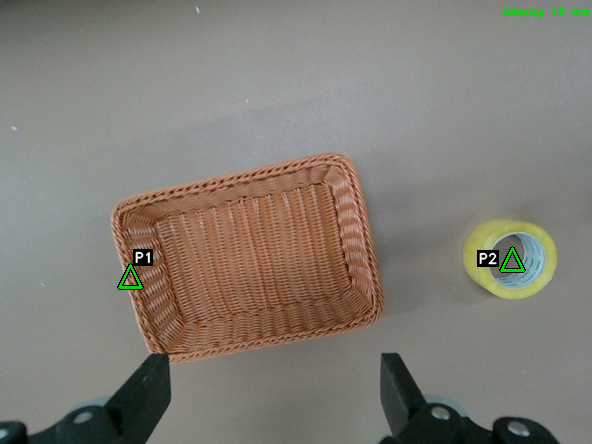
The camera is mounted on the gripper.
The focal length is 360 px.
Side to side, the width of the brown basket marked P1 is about 0.240 m.
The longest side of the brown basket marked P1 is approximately 0.341 m.
